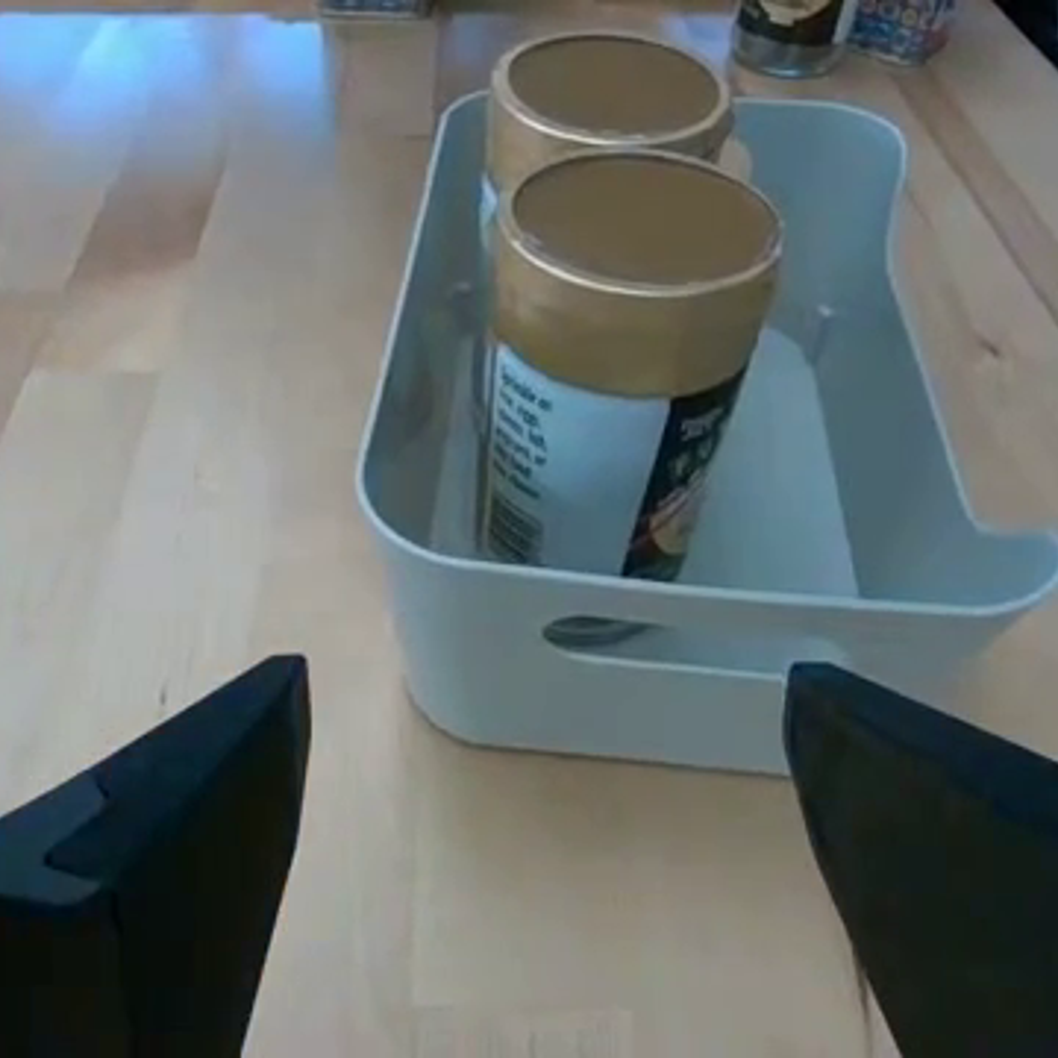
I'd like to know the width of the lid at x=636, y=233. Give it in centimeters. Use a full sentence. The lid at x=636, y=233 is roughly 5.4 centimeters across.
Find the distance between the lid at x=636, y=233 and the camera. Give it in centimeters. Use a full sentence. The lid at x=636, y=233 is at a depth of 18.9 centimeters.
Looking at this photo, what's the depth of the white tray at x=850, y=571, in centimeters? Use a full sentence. The z-distance from the camera to the white tray at x=850, y=571 is 27.4 centimeters.
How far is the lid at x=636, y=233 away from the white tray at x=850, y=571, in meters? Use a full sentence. Taking depth into account, the lid at x=636, y=233 and the white tray at x=850, y=571 are 0.136 meters apart.
